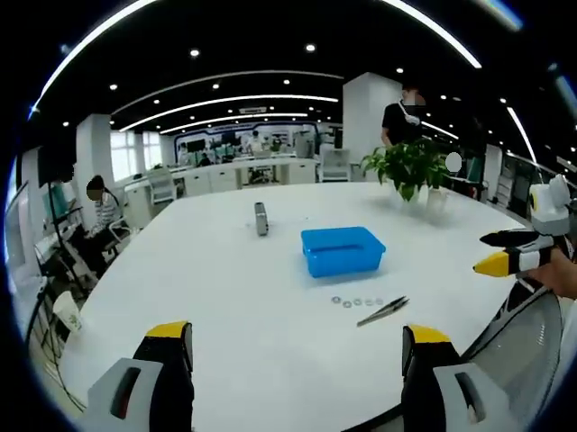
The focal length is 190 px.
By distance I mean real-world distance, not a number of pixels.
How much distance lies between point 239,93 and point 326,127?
2836mm

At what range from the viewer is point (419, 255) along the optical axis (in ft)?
1.419

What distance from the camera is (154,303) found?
11.11 inches

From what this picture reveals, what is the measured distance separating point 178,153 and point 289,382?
6.757m

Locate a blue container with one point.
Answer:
(343, 250)

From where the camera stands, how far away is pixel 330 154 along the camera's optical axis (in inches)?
115.17

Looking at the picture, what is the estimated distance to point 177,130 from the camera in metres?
4.616

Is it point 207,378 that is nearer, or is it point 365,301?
point 207,378

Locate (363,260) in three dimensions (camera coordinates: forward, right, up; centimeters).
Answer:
(37.5, 13.5, -5.5)

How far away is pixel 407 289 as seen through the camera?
1.074 ft

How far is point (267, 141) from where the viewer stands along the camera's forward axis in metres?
5.033

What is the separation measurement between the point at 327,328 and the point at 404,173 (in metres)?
0.651

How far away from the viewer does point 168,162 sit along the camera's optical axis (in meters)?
4.787

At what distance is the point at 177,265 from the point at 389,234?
608mm

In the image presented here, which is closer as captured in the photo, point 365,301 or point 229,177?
point 365,301

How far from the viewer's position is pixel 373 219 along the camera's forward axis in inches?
25.62

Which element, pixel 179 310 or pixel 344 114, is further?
pixel 344 114

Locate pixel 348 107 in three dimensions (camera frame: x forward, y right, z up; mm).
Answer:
(3270, 1060, 2683)
